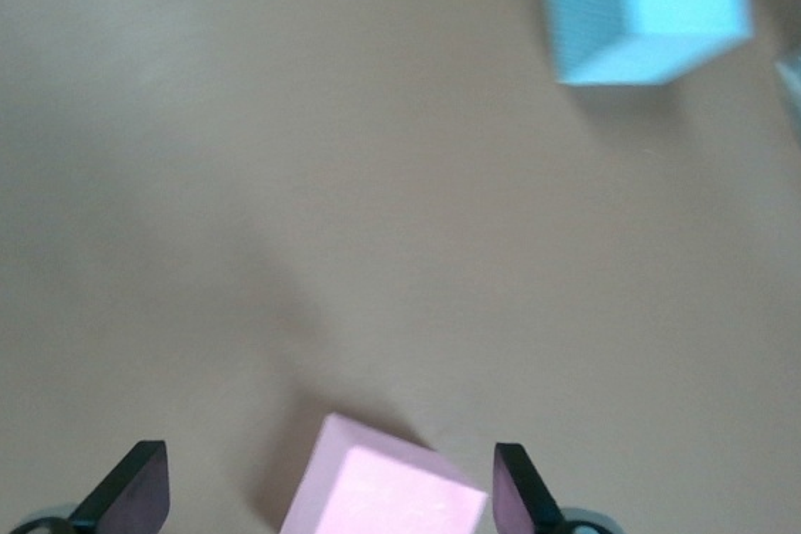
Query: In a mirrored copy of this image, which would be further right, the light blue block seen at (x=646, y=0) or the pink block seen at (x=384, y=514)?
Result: the pink block
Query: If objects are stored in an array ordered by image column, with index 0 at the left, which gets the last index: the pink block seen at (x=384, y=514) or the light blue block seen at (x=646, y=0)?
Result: the light blue block
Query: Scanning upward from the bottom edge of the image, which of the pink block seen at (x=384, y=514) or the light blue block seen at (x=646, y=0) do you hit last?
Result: the light blue block
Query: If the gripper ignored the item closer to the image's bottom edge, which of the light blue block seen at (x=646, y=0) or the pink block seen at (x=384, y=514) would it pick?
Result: the light blue block
